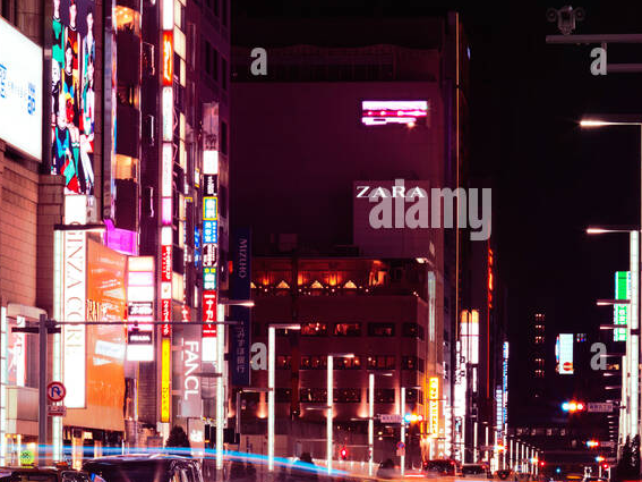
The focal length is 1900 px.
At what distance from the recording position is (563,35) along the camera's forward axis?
100 feet

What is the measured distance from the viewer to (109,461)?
41748 mm

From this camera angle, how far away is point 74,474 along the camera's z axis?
36.7 meters

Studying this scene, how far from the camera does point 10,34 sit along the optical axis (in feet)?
262

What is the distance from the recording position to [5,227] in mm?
80339

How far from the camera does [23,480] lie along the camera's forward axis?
32.7 m

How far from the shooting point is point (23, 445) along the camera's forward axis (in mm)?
80503
